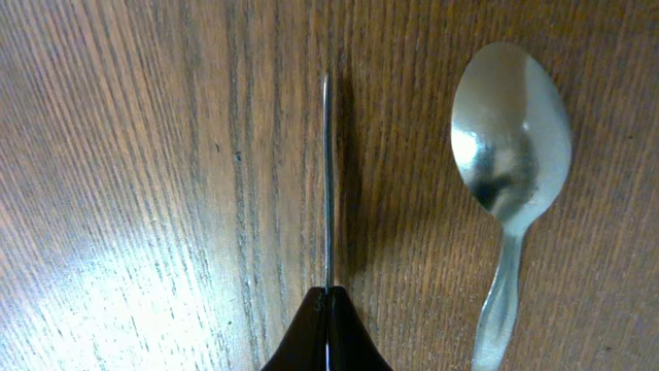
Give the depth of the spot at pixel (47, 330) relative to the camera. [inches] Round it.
4
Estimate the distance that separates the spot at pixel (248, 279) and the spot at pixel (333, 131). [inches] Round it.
2
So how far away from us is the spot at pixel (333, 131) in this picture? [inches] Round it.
3
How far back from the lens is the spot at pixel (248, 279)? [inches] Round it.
4
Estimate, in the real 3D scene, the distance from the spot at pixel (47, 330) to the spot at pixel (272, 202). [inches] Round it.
4
